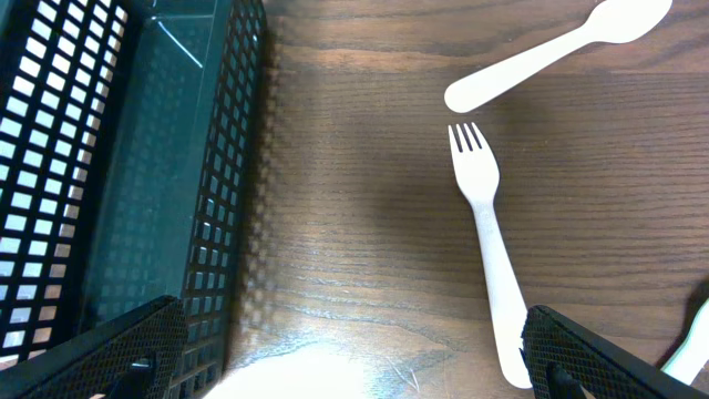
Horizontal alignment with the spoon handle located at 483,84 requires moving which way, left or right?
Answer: right
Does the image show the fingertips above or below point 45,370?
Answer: above
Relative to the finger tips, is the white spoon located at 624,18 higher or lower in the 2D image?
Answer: higher
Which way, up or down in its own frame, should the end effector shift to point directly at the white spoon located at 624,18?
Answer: up
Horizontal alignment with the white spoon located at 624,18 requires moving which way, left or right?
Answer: right
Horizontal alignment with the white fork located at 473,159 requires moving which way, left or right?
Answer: right
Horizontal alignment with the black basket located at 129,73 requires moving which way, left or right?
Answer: left
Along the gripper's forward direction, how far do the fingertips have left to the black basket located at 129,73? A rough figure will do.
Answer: roughly 0.21 m
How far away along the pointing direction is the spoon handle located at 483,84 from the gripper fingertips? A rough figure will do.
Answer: roughly 0.18 m
